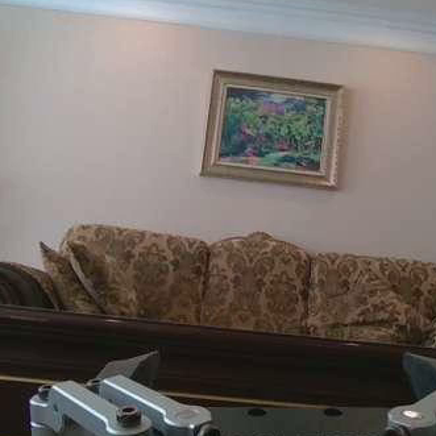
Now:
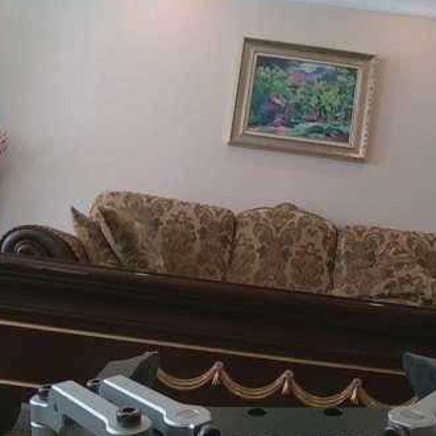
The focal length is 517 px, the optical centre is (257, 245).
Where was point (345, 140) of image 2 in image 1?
[316, 168]
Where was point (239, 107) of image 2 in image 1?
[209, 138]
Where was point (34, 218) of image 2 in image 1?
[2, 254]
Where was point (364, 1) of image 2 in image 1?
[330, 34]
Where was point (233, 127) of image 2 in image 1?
[205, 158]
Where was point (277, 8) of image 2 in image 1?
[245, 41]
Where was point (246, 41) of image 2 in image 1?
[216, 73]
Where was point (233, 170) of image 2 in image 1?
[206, 200]
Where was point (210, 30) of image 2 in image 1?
[179, 63]
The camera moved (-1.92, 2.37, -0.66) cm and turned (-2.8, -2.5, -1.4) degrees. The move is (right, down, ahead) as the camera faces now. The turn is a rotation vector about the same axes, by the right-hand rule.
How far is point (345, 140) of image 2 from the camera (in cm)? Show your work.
In image 1: (316, 168)
Lens distortion: small
Corrected for the turn = (316, 168) rotated by (2.8, 2.5, 1.4) degrees = (342, 143)
Shift in x = 342 - 345 = -3 px, too small to triangulate
Depth: about 301.8 cm
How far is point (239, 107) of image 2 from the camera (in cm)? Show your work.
In image 1: (209, 138)
Lens distortion: small
Corrected for the turn = (209, 138) rotated by (2.8, 2.5, 1.4) degrees = (234, 111)
Shift in x = 234 - 239 = -5 px, too small to triangulate
Depth: about 302.9 cm
